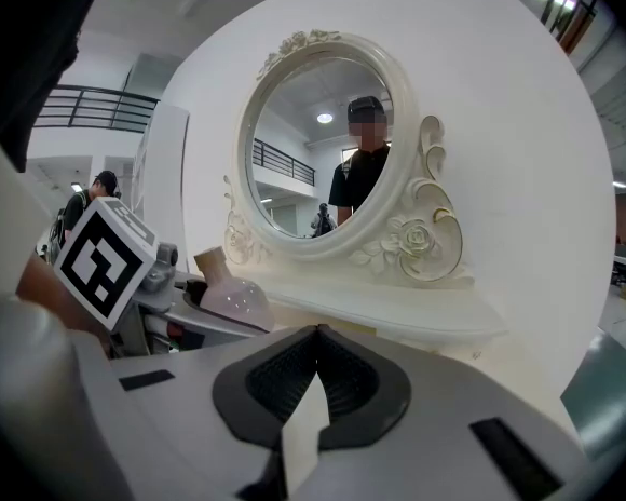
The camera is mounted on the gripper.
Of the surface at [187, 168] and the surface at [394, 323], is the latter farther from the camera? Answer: nope
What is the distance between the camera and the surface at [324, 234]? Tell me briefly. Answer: 0.348 meters from the camera.
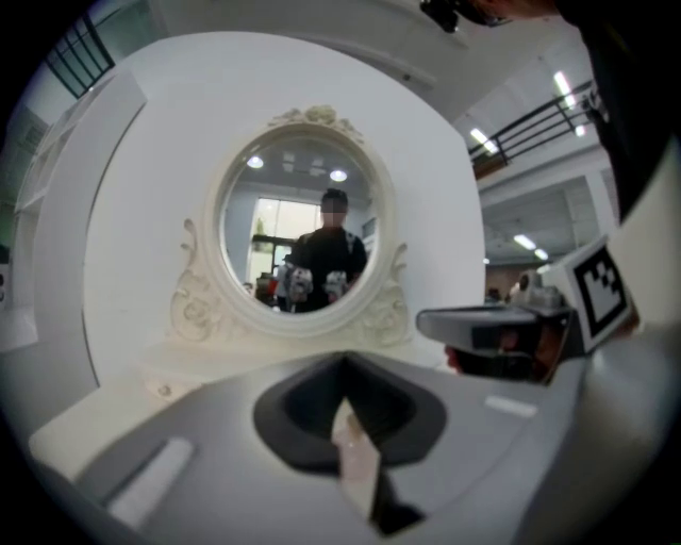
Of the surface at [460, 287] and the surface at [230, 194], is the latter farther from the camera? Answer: nope
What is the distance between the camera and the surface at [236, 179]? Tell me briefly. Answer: 0.363 meters from the camera.
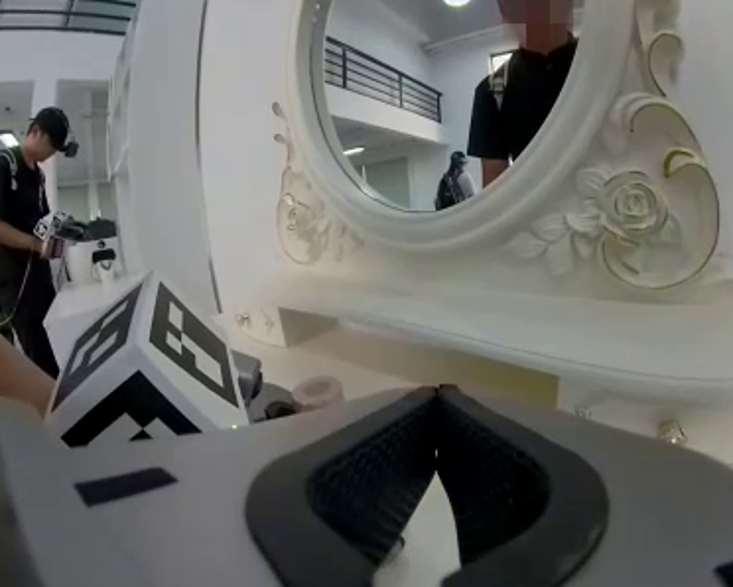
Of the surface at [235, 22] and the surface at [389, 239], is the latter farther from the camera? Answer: nope
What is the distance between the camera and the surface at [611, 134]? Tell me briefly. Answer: 0.180 meters from the camera.
